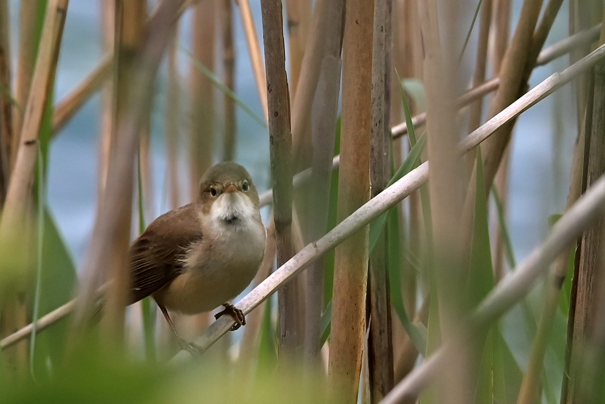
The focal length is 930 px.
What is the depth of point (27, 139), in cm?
32.2
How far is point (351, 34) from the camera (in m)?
0.275
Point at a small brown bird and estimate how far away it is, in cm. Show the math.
Pixel: (203, 249)
Endpoints: (163, 312), (250, 178)
Apparent size = √((250 - 163)² + (312 - 178)²) = 160 px
True size ≈ 6.0 cm
Distance = focal length · true size / apparent size = 930 · 6.0 / 160 = 34.9 cm
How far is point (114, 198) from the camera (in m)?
0.214
